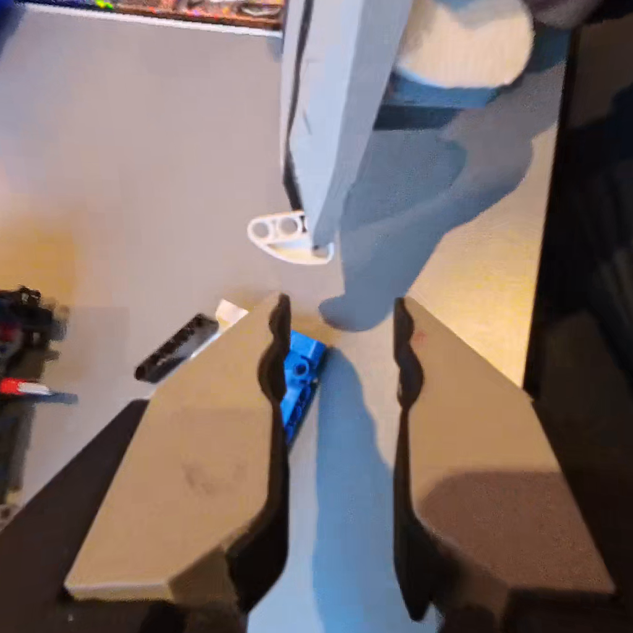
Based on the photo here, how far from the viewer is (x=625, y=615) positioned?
0.183 feet

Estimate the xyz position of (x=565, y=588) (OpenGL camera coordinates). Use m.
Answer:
(0.032, -0.035, -0.059)

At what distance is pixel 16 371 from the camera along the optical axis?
24.9cm

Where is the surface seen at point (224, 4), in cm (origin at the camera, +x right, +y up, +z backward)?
(-4.4, 15.0, -25.6)

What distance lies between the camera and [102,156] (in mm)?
263

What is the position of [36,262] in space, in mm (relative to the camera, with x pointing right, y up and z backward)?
(-141, 25, -263)

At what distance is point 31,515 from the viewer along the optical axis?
0.240 feet

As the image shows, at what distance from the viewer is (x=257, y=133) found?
0.231 metres

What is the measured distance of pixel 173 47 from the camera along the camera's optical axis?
0.262m

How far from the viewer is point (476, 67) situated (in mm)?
134

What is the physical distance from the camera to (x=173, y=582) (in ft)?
0.206

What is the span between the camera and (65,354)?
241 mm
